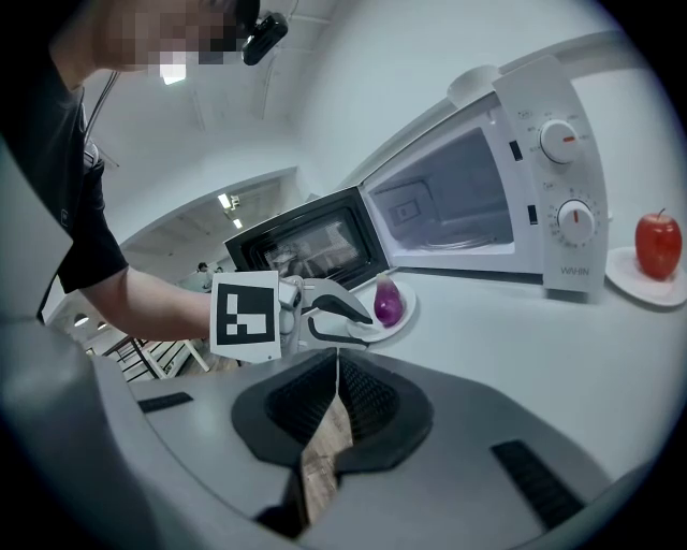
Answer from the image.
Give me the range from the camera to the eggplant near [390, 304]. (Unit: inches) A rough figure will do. Approximately 9 inches.
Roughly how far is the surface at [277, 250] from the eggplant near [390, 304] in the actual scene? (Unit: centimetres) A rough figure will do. About 28 centimetres.
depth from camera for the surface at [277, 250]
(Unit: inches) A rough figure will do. Roughly 14 inches from the viewpoint.
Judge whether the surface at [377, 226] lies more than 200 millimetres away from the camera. Yep
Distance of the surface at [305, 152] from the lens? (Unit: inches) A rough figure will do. Around 86 inches.
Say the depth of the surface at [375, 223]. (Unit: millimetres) Maybe 408 millimetres.
